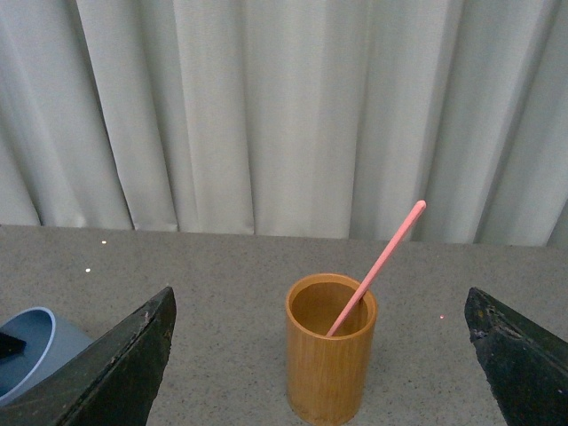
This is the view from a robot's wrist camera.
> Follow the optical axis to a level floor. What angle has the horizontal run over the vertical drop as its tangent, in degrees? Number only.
60
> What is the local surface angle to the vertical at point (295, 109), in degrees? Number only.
1
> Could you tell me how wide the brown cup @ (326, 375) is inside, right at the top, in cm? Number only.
7.7
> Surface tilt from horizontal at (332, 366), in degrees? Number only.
89
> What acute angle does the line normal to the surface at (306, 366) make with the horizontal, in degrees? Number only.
0
